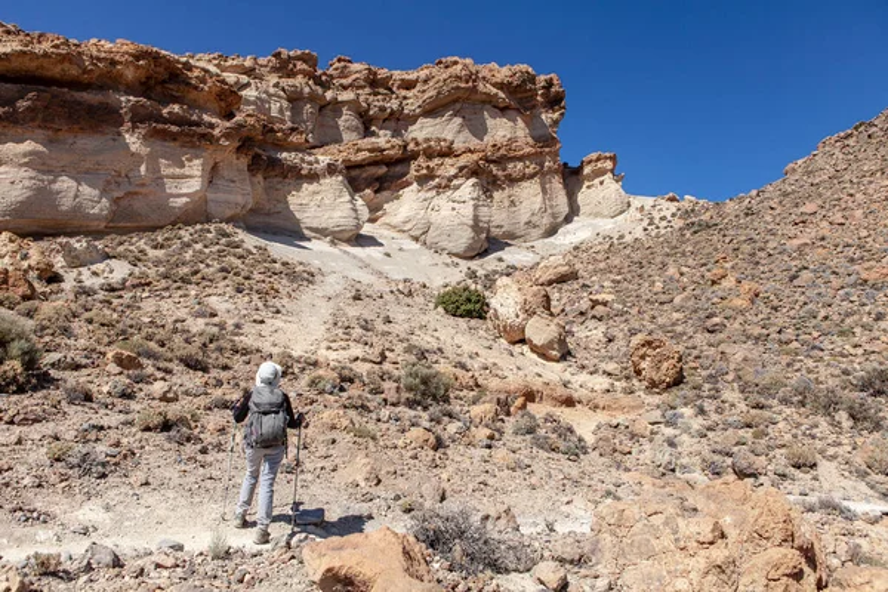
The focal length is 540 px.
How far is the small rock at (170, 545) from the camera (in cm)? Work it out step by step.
Endpoints: (157, 544), (184, 548)
True size ~ 24.1 cm
Apparent size = sqrt((184 - 157)**2 + (548 - 544)**2) = 27 px
Distance = focal length * true size / apparent size = 540 * 24.1 / 27 = 482.0 cm
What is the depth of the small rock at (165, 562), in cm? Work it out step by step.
Endpoints: (151, 559), (179, 564)
True size ~ 22.9 cm
Apparent size = sqrt((179 - 151)**2 + (564 - 559)**2) = 28 px
Distance = focal length * true size / apparent size = 540 * 22.9 / 28 = 441.6 cm
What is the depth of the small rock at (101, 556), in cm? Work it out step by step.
Endpoints: (85, 555), (118, 555)
True size ~ 27.0 cm
Apparent size = 118 - 85 = 33 px
Distance = focal length * true size / apparent size = 540 * 27.0 / 33 = 441.8 cm
